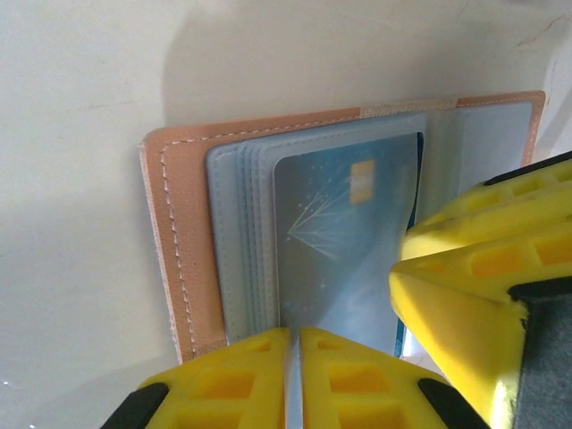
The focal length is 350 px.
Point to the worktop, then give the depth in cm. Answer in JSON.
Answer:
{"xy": [80, 134], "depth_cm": 6.5}

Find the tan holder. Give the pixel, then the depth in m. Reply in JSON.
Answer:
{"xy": [183, 259], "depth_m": 0.079}

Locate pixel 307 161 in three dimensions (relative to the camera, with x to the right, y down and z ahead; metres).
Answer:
(0.005, -0.012, 0.080)

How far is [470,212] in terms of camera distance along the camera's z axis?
0.105 meters

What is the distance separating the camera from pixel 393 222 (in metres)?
0.103

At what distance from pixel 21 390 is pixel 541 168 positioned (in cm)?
14.6

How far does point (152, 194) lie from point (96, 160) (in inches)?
0.48

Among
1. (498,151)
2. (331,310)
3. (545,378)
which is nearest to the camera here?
(545,378)

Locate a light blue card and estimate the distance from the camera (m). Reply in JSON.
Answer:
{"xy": [331, 232], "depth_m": 0.090}

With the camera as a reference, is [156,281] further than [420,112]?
No

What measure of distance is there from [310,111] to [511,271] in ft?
0.200

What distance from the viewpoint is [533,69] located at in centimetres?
14.8

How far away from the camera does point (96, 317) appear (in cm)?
7.6

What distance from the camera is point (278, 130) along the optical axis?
0.286ft

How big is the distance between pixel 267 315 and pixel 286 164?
1.46 inches

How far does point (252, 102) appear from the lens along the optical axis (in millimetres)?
82

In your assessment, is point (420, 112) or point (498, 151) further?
point (498, 151)

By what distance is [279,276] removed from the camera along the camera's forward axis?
0.085m

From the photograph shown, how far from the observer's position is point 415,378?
0.064m

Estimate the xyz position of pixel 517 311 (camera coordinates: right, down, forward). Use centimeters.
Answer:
(4.2, 1.8, 6.3)
